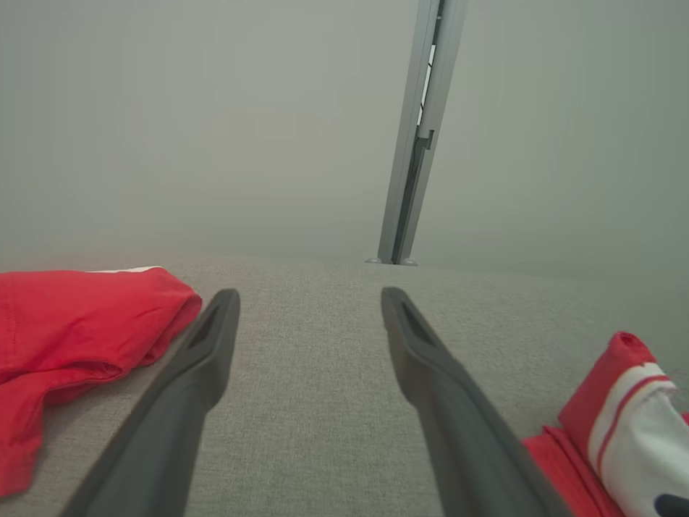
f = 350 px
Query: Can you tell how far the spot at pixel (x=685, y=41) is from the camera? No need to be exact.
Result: Looks like 59 centimetres.
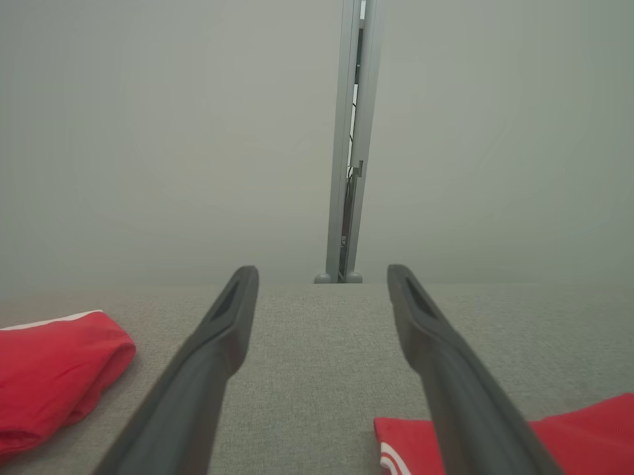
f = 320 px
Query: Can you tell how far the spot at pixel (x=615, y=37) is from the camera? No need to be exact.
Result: Looks like 60 centimetres.
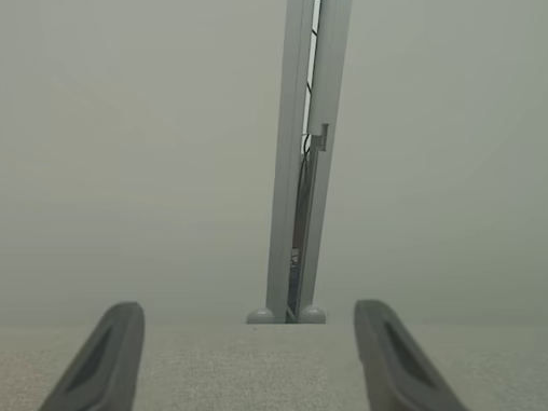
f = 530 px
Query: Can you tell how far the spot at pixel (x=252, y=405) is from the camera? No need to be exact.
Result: Looks like 33 centimetres.
